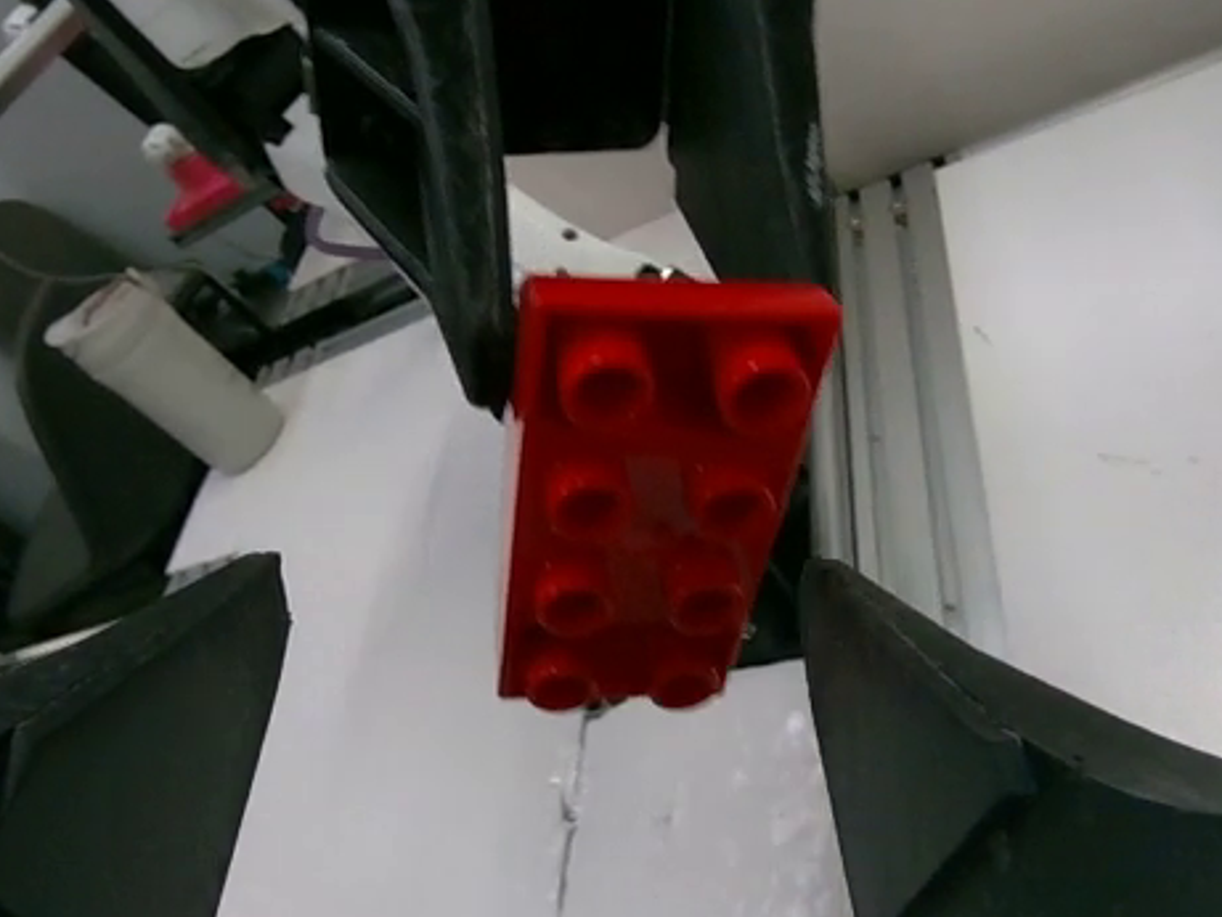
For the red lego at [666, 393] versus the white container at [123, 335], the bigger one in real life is the white container.
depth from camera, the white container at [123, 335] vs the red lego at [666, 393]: farther
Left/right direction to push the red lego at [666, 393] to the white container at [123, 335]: left.
